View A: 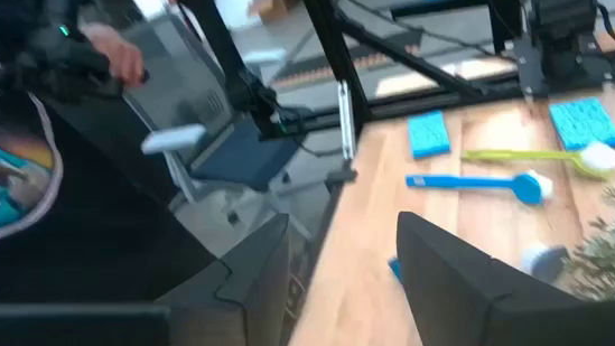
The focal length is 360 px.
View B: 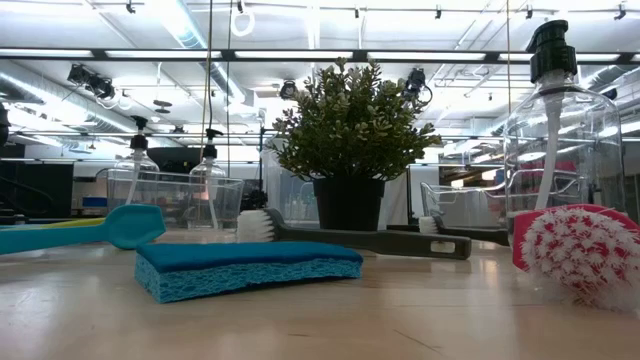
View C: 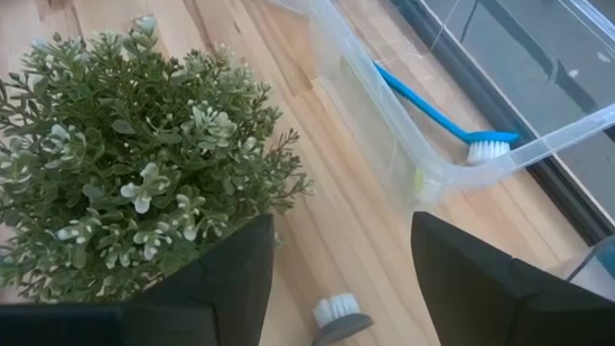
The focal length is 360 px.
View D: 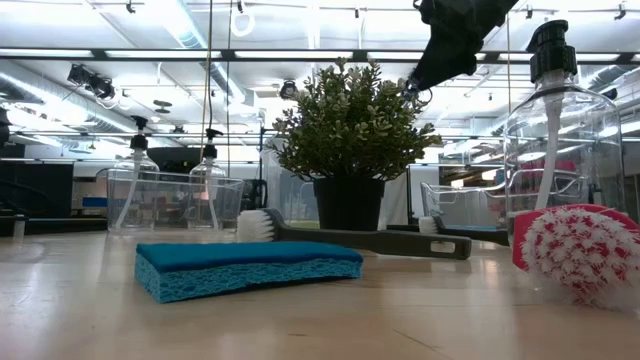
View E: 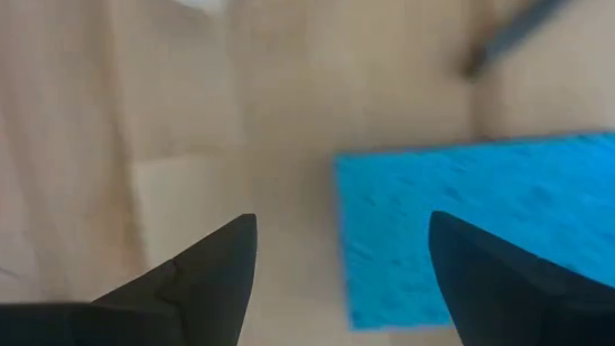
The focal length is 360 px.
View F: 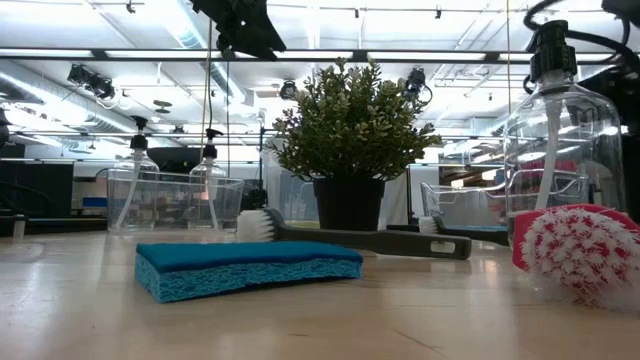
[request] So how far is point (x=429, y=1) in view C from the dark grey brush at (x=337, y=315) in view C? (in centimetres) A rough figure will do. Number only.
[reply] 37
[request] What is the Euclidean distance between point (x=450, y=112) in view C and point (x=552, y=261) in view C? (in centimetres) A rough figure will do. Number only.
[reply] 18
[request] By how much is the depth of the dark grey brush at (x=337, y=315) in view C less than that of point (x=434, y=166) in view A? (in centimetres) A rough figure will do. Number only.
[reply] 30
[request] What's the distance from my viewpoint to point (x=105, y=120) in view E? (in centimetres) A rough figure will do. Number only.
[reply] 14
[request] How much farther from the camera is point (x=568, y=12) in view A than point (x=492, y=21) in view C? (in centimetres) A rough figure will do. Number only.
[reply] 17
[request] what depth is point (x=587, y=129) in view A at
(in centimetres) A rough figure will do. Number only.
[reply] 50
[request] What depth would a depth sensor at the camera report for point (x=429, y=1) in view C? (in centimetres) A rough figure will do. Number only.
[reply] 43
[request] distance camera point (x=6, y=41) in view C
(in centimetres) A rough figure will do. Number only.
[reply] 46
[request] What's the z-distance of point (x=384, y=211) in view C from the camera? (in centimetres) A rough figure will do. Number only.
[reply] 36
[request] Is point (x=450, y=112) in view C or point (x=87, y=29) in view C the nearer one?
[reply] point (x=450, y=112) in view C
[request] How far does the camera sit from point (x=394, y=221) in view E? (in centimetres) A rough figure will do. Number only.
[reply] 12
